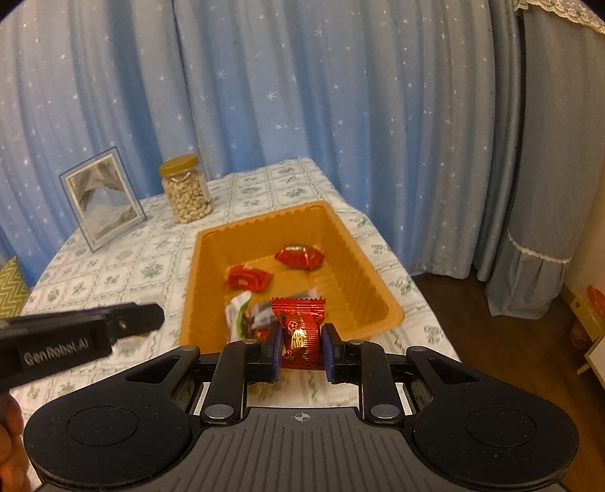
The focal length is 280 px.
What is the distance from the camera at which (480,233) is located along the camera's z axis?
1.192m

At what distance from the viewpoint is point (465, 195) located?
1.083 m

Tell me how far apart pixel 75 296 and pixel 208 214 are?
356 mm

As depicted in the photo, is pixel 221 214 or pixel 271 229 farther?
pixel 221 214

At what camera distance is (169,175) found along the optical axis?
1.799 ft

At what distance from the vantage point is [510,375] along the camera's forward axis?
87.7 centimetres

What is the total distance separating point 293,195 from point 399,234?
1.996 ft

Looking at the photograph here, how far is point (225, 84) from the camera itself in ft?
2.406

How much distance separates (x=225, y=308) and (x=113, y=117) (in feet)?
2.633

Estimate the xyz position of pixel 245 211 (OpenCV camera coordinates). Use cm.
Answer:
(-11.9, -10.8, 59.4)

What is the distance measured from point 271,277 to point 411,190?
2.733 feet

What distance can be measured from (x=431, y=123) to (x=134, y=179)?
3.601ft

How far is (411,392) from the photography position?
77 millimetres

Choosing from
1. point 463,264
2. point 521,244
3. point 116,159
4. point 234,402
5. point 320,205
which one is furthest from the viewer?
point 463,264

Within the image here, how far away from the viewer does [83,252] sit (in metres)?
0.592

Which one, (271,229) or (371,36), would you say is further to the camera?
(371,36)

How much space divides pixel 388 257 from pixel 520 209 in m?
0.933

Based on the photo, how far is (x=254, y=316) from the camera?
0.331m

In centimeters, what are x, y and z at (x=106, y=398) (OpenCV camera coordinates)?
(-4.9, 3.4, 5.2)

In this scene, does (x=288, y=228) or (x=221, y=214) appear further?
(x=221, y=214)

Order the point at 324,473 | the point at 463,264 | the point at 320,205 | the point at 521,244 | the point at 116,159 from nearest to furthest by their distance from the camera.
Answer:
the point at 324,473, the point at 320,205, the point at 116,159, the point at 521,244, the point at 463,264

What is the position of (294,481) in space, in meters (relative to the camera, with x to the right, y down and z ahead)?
(-0.001, 0.037, 0.038)

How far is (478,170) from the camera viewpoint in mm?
970
